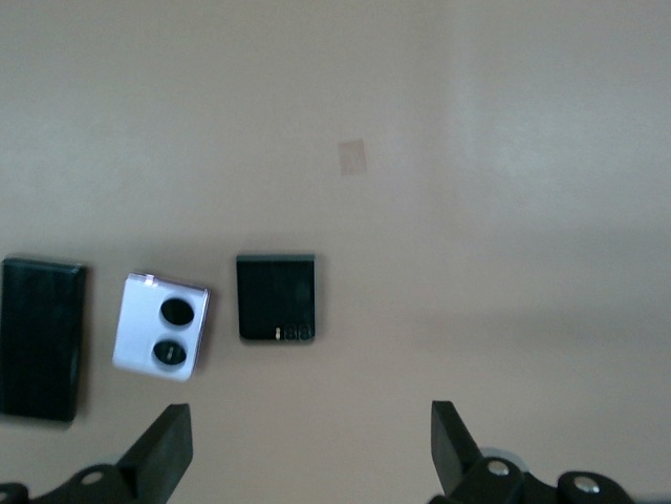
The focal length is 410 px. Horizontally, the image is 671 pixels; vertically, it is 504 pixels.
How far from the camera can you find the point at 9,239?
0.37 m

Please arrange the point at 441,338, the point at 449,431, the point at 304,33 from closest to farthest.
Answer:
1. the point at 449,431
2. the point at 304,33
3. the point at 441,338

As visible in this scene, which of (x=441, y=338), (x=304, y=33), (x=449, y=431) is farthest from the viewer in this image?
(x=441, y=338)

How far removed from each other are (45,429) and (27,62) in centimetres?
34.3

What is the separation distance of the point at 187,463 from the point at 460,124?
0.34m

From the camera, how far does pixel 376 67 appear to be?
1.165ft

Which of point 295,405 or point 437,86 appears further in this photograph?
point 295,405

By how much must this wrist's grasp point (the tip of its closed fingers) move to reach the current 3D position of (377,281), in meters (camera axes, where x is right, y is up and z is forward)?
(0.047, 0.038, 0.219)

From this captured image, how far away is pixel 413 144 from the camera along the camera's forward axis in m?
0.37

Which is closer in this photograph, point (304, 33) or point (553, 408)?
point (304, 33)

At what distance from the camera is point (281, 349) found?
392 millimetres

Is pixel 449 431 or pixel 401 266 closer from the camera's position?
pixel 449 431

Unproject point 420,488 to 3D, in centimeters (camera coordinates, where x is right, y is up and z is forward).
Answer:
(8.4, -23.8, 41.5)

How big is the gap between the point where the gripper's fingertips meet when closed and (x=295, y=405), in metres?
0.25

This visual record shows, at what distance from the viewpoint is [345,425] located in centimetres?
40.4

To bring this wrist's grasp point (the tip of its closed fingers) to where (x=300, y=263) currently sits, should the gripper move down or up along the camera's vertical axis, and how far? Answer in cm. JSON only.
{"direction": "up", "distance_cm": 5.6}

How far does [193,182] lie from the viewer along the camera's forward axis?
0.37 metres

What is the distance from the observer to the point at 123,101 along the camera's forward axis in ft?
1.16

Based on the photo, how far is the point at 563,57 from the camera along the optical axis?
0.36 m

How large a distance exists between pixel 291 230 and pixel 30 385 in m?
0.29

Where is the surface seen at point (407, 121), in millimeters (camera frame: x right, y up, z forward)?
(61, 121, 362)

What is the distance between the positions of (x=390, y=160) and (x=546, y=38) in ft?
0.57

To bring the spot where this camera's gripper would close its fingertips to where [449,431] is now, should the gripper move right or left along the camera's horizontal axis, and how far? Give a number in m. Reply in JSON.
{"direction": "right", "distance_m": 0.045}

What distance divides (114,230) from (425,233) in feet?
0.94

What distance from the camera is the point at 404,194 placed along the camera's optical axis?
1.221ft

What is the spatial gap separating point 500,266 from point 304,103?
0.770 ft

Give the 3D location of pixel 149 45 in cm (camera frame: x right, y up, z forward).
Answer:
(-16.4, 18.2, 34.8)
